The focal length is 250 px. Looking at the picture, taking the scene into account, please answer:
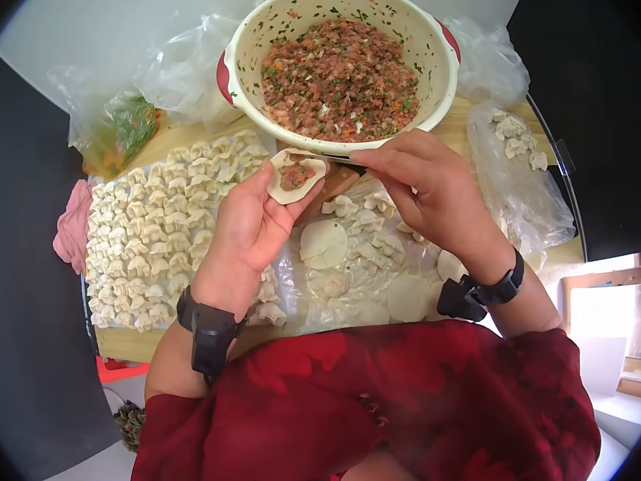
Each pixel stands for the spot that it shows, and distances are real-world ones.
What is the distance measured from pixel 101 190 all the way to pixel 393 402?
60.2 cm

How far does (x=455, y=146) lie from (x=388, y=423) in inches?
16.12

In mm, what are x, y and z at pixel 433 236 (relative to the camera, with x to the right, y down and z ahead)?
(97, -4, 197)

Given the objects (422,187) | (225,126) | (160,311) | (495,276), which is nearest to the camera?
(422,187)

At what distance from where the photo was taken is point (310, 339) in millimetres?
244

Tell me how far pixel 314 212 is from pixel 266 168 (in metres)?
0.11

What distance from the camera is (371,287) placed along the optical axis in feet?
1.10

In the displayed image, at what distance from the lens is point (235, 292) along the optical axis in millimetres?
225

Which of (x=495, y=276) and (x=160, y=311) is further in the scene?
(x=160, y=311)

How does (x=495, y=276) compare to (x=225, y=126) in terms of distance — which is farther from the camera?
(x=225, y=126)

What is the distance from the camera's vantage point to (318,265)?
341mm

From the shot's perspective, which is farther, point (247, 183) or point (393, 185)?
point (247, 183)

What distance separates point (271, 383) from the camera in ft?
0.64

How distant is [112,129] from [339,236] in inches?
19.94

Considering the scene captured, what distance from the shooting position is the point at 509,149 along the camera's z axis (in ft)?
1.12

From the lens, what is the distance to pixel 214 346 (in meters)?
0.17

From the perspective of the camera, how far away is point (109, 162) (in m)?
0.37

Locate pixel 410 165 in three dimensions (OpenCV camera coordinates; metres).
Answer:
(0.068, -0.057, 0.174)

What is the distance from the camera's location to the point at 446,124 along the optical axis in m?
0.36

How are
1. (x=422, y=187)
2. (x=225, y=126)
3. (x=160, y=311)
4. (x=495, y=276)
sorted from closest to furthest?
1. (x=422, y=187)
2. (x=495, y=276)
3. (x=160, y=311)
4. (x=225, y=126)

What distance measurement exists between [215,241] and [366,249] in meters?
0.19

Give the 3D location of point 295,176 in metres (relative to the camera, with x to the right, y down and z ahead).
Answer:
(-0.026, -0.067, 0.254)

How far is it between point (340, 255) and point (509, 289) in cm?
22.4
